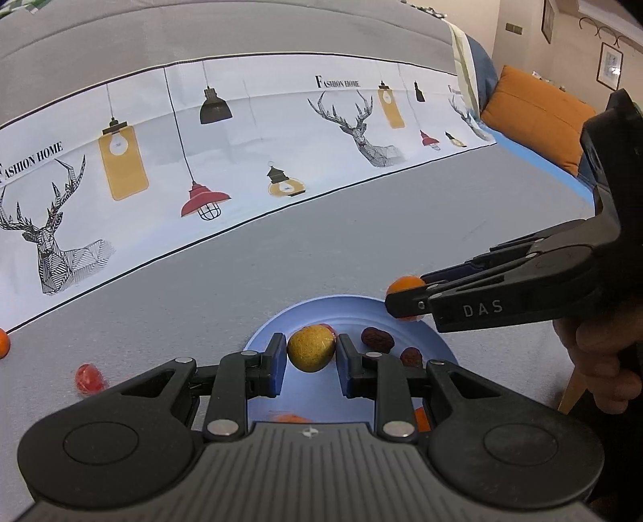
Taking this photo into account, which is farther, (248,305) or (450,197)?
(450,197)

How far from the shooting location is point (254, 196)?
45.1 cm

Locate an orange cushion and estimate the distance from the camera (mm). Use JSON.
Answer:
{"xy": [534, 117], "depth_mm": 942}

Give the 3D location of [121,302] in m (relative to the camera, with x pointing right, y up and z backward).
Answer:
(-0.217, -0.039, -0.290)

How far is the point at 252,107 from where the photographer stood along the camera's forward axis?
46.2 centimetres

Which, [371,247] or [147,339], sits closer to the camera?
[147,339]

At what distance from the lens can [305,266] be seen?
1.174 ft

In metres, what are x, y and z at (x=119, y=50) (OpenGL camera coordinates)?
(-0.302, 0.340, -0.299)

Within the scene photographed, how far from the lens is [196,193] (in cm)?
41.6

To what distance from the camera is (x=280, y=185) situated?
47.8cm

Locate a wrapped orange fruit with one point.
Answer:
(404, 284)

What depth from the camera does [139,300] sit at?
29.5cm

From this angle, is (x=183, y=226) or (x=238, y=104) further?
(x=238, y=104)

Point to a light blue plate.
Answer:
[418,321]

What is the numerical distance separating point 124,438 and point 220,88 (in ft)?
1.696

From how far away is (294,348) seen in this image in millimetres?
138

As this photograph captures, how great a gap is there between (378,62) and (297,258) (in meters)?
0.600

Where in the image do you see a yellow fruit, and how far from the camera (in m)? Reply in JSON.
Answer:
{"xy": [310, 347], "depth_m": 0.136}

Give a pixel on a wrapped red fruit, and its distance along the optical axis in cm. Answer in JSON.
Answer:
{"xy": [87, 377], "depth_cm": 19.8}

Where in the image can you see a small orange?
[3, 343]

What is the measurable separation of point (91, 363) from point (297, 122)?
1.656ft

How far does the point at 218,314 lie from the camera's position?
297mm

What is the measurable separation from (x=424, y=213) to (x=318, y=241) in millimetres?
204
